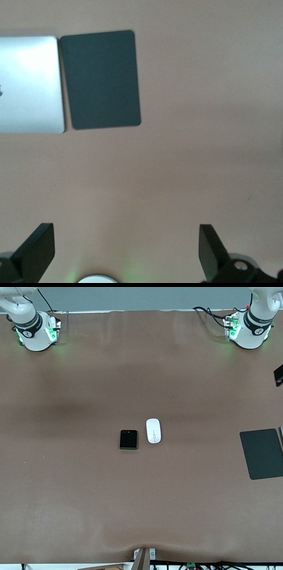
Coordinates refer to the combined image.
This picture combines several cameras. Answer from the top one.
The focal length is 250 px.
Relative to the camera, is point (x=111, y=51) farther off than point (x=95, y=214)?
Answer:
No
the camera and point (x=76, y=68) more than 300 millimeters apart?
Answer:
Yes
how far apart point (x=181, y=89) and point (x=76, y=68)
Report lengths in mm. Digits only.
Answer:
235
Tell me how far into the scene point (x=181, y=89) sits, measured from the camera. Report lengths in mm. Digits only.
Answer:
549
